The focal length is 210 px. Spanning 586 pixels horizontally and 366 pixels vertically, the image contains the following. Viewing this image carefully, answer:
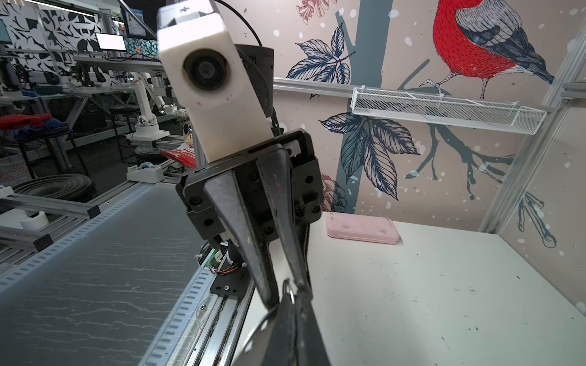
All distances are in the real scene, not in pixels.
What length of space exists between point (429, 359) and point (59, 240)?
2.754 feet

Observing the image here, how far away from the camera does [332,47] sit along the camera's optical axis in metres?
0.606

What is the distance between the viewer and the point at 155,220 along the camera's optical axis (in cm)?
63.1

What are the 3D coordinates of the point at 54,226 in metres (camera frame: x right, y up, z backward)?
(-0.636, -0.108, -0.583)

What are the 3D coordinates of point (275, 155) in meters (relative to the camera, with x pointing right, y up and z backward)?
(-0.011, 0.017, -0.144)

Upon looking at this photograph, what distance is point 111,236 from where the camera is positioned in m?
0.560

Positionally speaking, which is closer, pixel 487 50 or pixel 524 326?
pixel 524 326

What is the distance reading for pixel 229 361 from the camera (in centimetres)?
35.0

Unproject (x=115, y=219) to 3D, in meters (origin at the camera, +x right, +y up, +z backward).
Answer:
(-0.506, -0.096, -0.623)

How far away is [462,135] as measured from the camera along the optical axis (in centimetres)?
64.8

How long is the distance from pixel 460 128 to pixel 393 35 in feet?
1.078

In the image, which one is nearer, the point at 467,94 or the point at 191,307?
the point at 191,307

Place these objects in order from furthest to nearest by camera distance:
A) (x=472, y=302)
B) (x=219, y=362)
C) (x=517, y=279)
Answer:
(x=517, y=279) > (x=472, y=302) > (x=219, y=362)

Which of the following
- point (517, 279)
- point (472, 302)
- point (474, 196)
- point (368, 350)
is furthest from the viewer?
point (474, 196)

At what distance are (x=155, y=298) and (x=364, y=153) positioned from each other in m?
0.654

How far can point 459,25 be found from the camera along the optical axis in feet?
1.795

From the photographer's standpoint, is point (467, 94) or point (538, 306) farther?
point (467, 94)

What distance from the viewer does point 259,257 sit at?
4.12 inches

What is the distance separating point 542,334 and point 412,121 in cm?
52.5

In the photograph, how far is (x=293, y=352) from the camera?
0.066 meters

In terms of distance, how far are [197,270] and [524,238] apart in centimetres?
91.3

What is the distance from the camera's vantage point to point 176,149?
0.972 meters

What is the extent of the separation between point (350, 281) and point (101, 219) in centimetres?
69.3
